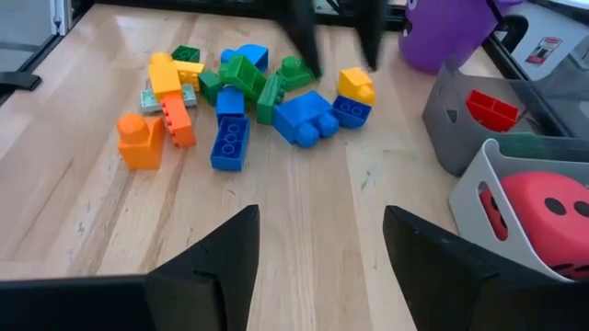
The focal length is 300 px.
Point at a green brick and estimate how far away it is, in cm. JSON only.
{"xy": [272, 92], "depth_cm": 36.5}
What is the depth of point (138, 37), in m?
0.467
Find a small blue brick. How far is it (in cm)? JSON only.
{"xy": [351, 110], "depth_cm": 37.6}
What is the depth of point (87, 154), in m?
0.319
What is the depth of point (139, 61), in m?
0.429
